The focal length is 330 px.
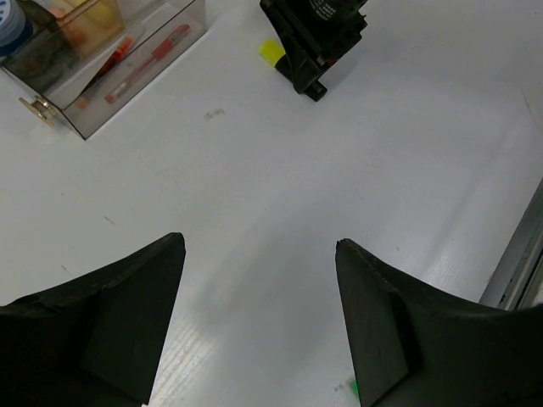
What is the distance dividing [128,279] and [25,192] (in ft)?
1.14

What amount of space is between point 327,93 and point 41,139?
353 millimetres

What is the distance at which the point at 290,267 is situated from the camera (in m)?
0.37

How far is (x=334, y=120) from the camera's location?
43.3 cm

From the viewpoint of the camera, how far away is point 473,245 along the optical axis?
1.321 ft

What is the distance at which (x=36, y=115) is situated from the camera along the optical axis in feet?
1.27

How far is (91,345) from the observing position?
7.6 centimetres

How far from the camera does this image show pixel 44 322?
0.06 m

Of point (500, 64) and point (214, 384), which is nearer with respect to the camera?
point (214, 384)

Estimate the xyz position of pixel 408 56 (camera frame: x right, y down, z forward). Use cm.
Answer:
(20.0, -22.0, 48.3)

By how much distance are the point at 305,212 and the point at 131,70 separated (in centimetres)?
27.5

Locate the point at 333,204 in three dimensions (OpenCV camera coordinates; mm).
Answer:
(73, -2, 396)

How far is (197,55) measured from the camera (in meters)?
0.44

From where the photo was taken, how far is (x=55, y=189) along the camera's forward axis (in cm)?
36.3

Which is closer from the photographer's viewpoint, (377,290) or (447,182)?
(377,290)

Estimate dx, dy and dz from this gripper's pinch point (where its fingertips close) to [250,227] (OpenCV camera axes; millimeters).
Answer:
(-17, 7, 226)

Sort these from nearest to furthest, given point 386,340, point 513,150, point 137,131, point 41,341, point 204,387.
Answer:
point 41,341
point 386,340
point 204,387
point 137,131
point 513,150

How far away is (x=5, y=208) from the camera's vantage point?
350 millimetres

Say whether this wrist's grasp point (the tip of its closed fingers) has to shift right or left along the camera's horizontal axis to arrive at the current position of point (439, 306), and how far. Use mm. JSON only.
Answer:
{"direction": "right", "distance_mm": 43}

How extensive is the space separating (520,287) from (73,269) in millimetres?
508

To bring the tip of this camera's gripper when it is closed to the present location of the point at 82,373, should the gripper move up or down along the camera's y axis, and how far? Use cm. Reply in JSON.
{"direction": "down", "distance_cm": 2.0}

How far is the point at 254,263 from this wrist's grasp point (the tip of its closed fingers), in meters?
0.22

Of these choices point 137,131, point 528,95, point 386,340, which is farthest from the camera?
point 528,95

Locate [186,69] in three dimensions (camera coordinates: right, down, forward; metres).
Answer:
(-0.111, -0.179, 0.431)

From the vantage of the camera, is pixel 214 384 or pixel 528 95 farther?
pixel 528 95

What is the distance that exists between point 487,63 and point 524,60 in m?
0.07

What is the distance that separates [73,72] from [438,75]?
0.49 m
